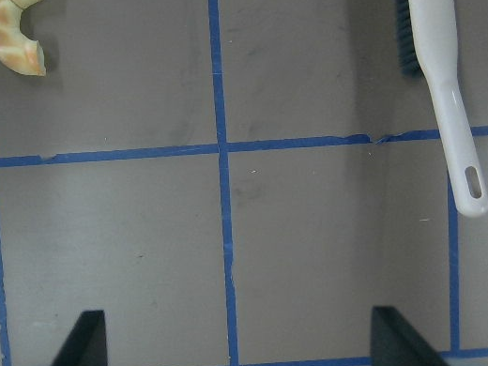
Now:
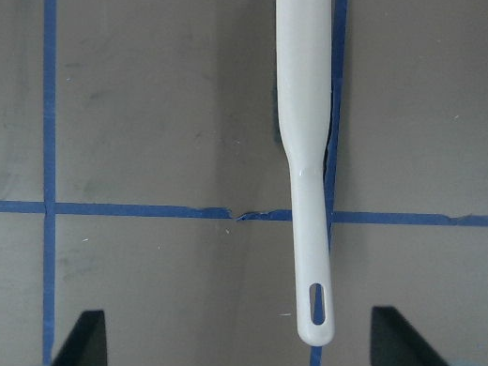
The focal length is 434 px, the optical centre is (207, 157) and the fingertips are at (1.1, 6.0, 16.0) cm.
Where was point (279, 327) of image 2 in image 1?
[420, 231]
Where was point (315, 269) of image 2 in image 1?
[467, 156]
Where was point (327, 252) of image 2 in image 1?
[473, 144]
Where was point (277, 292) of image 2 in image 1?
[416, 200]
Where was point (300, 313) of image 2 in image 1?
[458, 193]
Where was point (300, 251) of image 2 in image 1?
[451, 144]
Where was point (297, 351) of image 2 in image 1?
[437, 251]
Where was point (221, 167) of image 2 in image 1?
[360, 100]
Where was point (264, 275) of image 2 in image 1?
[404, 187]
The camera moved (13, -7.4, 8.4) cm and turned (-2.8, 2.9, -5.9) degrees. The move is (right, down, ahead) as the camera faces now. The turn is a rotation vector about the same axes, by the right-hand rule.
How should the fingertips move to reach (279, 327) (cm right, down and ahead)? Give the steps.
Same point in image 1: (420, 231)
Lens distortion: small
Without the rotation = (420, 231) rotated by (2.8, -2.9, 5.9) degrees = (385, 228)
Parallax in x = 385 − 279 = 106 px
Pixels from centre = 385 − 207 = 178 px
Depth = (focal length × move right − pixels from centre × move ahead) ÷ parallax = (434 × 13 − 178 × 8.4) ÷ 106 = (5642 − 1495.2) ÷ 106 = 4146.8 ÷ 106 = 39.1 cm
Right of the camera = (x − centre x) × depth ÷ focal length = (279 − 207) × 39.1 ÷ 434 = 6.5 cm
Down from the camera = (y − centre y) × depth ÷ focal length = (327 − 157) × 39.1 ÷ 434 = 15.3 cm
From the fingertips = (right, down, depth) − fingertips = (6.5, 15.3, 39.1) − (1.1, 6.0, 16.0) = (5.4, 9.3, 23.1) cm
Between the fingers? no
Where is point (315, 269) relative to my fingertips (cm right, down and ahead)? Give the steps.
Same point in image 1: (467, 156)
Lens distortion: small
Without the rotation = (467, 156) rotated by (2.8, -2.9, 5.9) degrees = (438, 160)
Parallax in x = 438 − 315 = 123 px
Pixels from centre = 438 − 207 = 231 px
Depth = (focal length × move right − pixels from centre × move ahead) ÷ parallax = (434 × 13 − 231 × 8.4) ÷ 123 = (5642 − 1940.4) ÷ 123 = 3701.6 ÷ 123 = 30.1 cm
Right of the camera = (x − centre x) × depth ÷ focal length = (315 − 207) × 30.1 ÷ 434 = 7.5 cm
Down from the camera = (y − centre y) × depth ÷ focal length = (269 − 157) × 30.1 ÷ 434 = 7.8 cm
From the fingertips = (right, down, depth) − fingertips = (7.5, 7.8, 30.1) − (1.1, 6.0, 16.0) = (6.4, 1.8, 14.1) cm
Between the fingers? no
